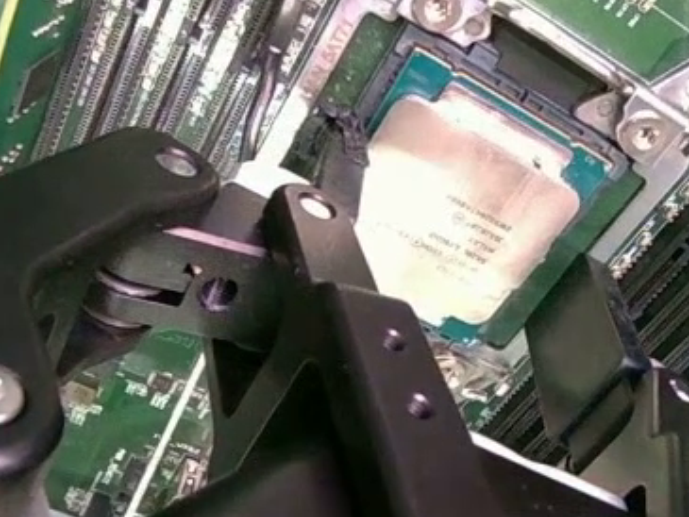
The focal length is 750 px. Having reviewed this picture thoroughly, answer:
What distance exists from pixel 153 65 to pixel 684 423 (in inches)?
4.37

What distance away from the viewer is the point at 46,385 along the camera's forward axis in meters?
0.069

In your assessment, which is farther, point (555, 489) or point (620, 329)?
point (620, 329)

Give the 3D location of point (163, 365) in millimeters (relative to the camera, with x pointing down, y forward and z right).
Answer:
(26, 188, -44)

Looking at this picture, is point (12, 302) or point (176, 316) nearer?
point (12, 302)

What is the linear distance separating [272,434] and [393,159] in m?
0.065

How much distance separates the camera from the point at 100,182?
0.099 m

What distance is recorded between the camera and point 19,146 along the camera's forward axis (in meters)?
0.143

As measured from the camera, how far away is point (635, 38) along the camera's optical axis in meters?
0.135

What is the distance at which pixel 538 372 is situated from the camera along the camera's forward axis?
0.145m

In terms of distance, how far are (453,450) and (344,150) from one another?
75 mm

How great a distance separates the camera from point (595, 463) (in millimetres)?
114

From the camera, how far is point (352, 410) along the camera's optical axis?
0.255 feet

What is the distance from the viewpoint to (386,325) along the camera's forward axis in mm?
88

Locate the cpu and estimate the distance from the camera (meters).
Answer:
(459,217), 0.148 meters

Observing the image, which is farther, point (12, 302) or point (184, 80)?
point (184, 80)

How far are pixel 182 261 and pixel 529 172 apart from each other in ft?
0.229

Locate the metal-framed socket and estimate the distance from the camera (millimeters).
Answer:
[450, 8], 130 millimeters

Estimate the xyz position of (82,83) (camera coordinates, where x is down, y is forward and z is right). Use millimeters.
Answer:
(-33, 146, -49)
